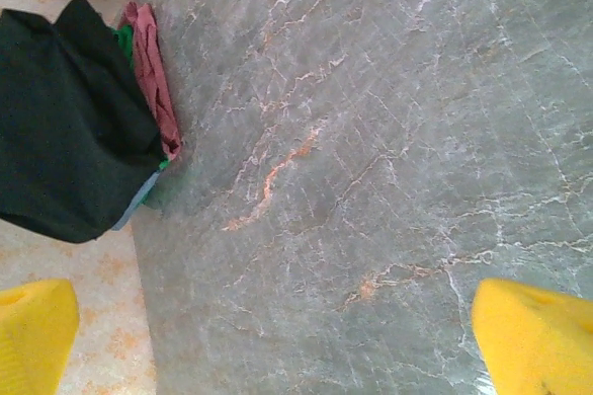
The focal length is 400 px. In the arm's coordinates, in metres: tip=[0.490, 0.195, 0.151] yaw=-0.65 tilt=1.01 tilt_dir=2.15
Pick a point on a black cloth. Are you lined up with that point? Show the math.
Black cloth: pixel (70, 149)
Where the gripper would land if lowered straight down: (527, 204)
Error right in the image ≈ -0.411 m
Error up in the image ≈ -0.024 m, ignoring height (the point only appears above the landing spot because of the viewpoint)
Image right, in the arm's axes = (cos(yaw), sin(yaw)) = (cos(-0.65), sin(-0.65)) = (0.796, -0.605)
Image up, in the arm's axes = (-sin(yaw), cos(yaw)) = (0.605, 0.796)
Move = error right * image right + error up * image up = -0.411 * (0.796, -0.605) + (-0.024) * (0.605, 0.796) = (-0.342, 0.230) m
Goal = tip + move = (0.490, 0.195) + (-0.342, 0.230) = (0.148, 0.425) m
Length of the move = sqrt((-0.342)^2 + 0.230^2) = 0.412 m
Lined up (within 0.02 m)? 0.412 >= 0.02, so no
